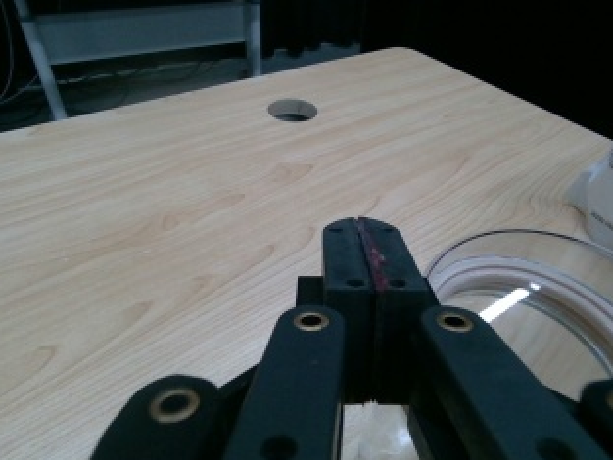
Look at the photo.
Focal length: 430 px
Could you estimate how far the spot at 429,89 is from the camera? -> approx. 48.5 centimetres
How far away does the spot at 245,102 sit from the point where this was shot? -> approx. 42.8 centimetres
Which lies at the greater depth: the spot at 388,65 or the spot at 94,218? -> the spot at 388,65
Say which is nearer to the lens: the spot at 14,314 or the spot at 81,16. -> the spot at 14,314
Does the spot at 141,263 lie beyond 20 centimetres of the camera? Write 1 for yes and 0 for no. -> 1
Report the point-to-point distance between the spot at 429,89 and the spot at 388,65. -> approx. 7.3 centimetres
